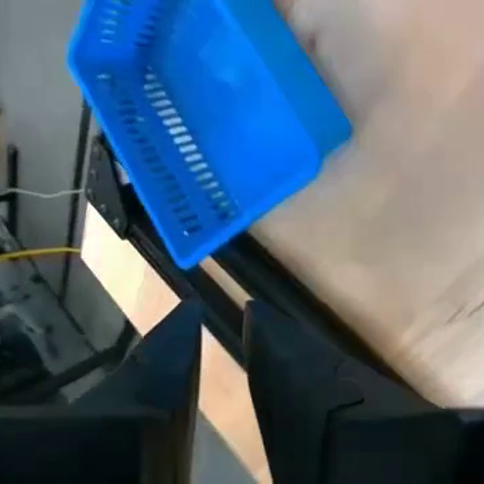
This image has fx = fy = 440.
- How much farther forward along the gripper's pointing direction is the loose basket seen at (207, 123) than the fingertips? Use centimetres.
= 20.0
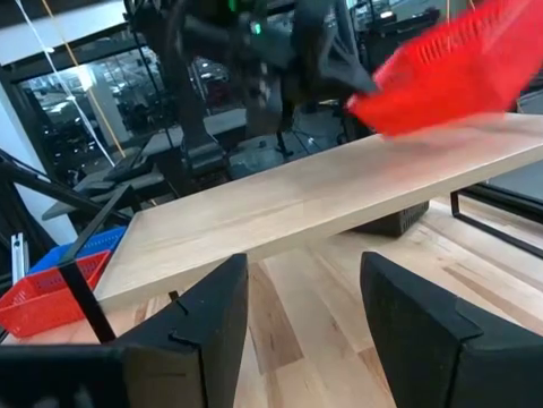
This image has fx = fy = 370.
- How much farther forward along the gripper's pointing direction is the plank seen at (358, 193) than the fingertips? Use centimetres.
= 17.6
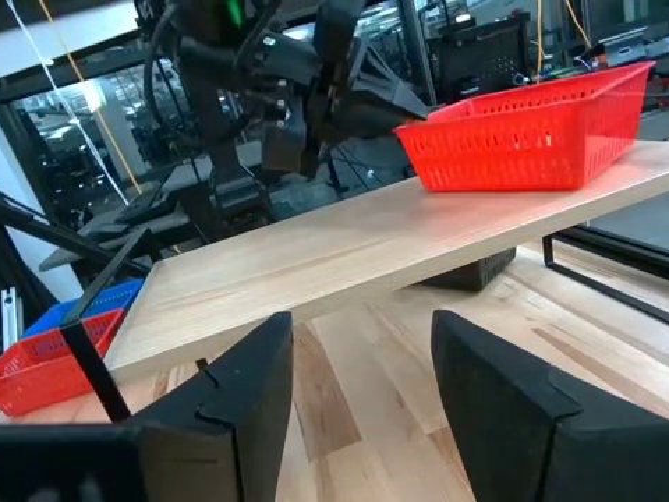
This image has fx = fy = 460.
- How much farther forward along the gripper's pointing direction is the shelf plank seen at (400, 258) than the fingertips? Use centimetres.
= 15.5
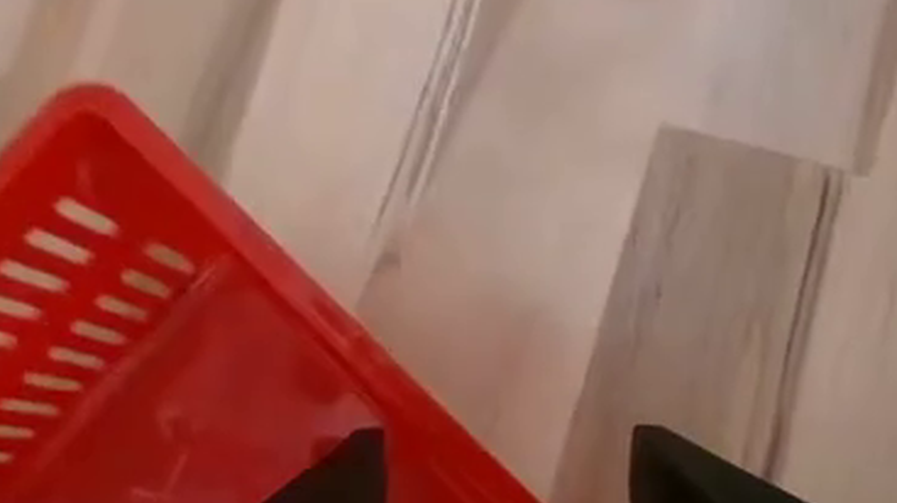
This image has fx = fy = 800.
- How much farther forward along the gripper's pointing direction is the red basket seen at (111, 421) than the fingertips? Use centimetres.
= 6.4
